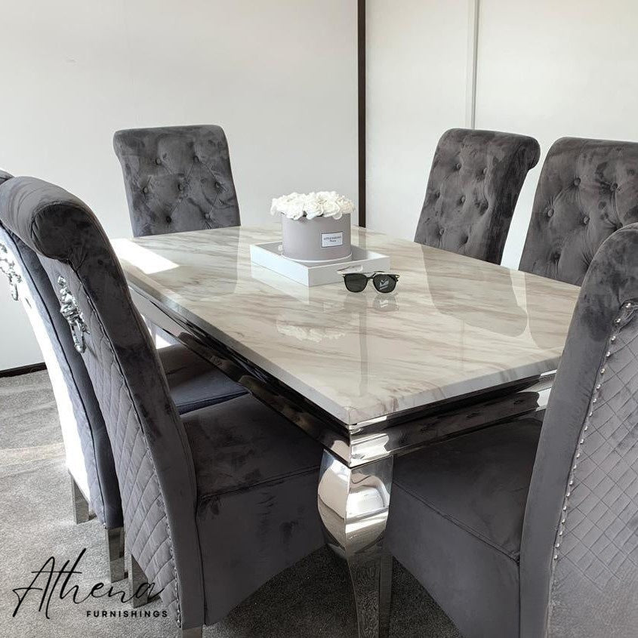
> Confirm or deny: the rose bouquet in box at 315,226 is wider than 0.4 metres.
nope
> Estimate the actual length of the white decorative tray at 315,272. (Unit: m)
0.36 metres
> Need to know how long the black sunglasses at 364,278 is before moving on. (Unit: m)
0.13 metres
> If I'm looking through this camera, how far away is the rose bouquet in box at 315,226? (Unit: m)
2.97 metres
